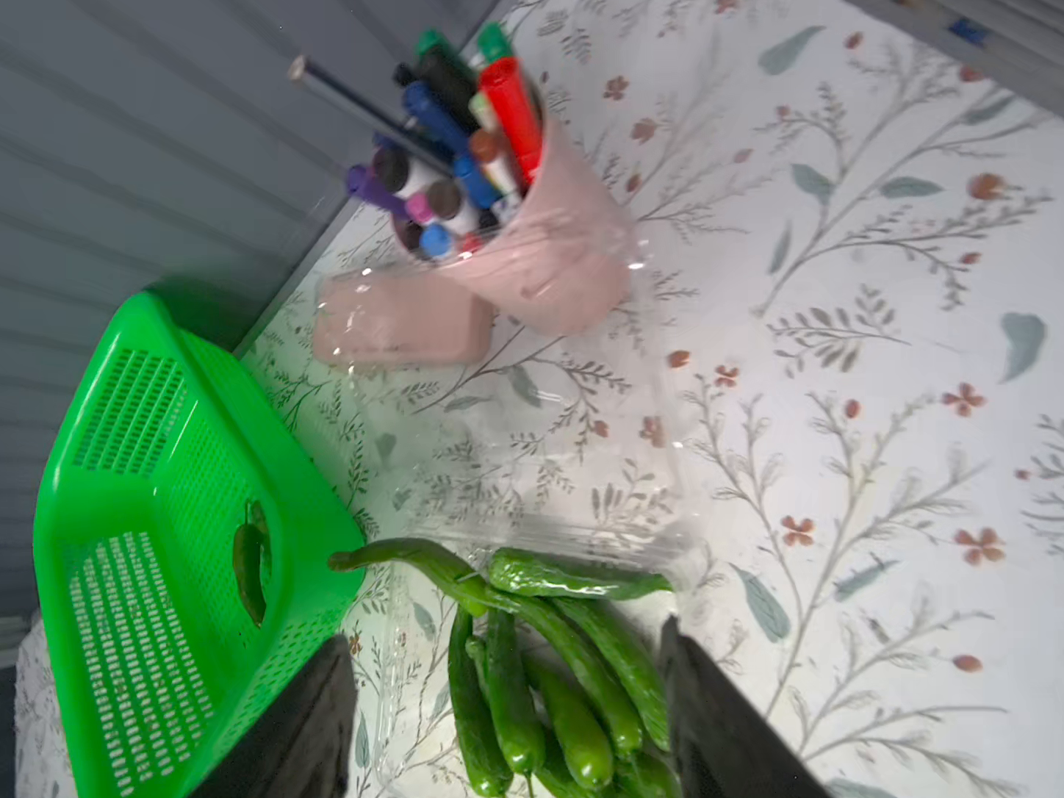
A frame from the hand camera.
Q: In the real world, how wide is the pink case at [392, 314]?
[A] 5 in
[B] 3 in
[C] 10 in
[D] 20 in
A: B
Q: Tell which is farther away: the basket or the pen pot.
[A] the pen pot
[B] the basket
A: B
Q: Please tell me the depth of the pink case at [392, 314] as seen from the camera.
[A] 4 in
[B] 2 in
[C] 14 in
[D] 7 in
A: C
